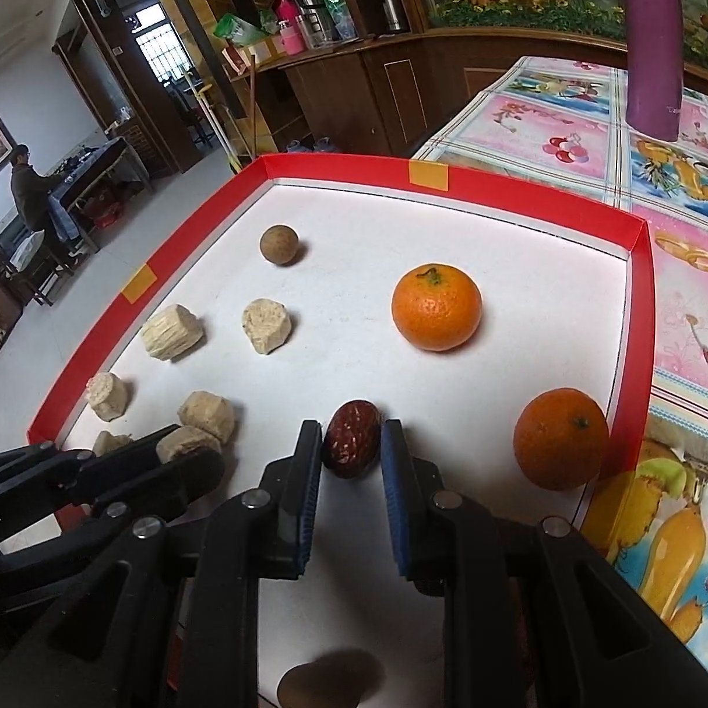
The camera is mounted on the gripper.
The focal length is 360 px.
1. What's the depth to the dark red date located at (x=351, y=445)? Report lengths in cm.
Approximately 11.6 cm.
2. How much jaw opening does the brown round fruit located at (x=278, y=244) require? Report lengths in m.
Approximately 0.022 m.
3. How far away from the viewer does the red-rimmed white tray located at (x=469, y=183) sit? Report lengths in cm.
Approximately 17.5 cm.
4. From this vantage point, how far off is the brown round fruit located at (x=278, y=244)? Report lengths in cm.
Approximately 18.7 cm.
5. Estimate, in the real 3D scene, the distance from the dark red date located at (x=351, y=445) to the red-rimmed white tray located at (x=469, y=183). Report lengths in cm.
Approximately 15.0 cm.
